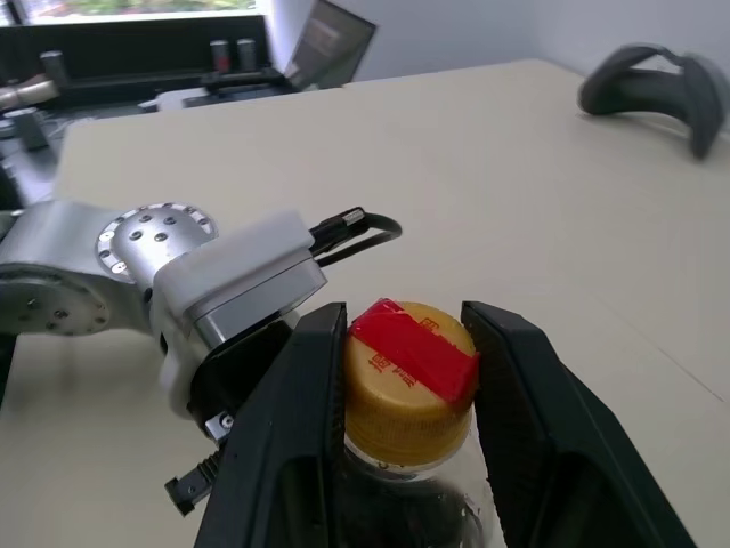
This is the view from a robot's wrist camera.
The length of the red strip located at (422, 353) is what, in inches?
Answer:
1.0 in
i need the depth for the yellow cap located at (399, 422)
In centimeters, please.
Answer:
7.9 cm
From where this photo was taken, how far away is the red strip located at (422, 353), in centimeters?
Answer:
8.5 cm
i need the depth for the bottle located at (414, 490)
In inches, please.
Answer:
4.0 in
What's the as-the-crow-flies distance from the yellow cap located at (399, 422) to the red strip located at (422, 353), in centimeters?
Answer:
1.4 cm
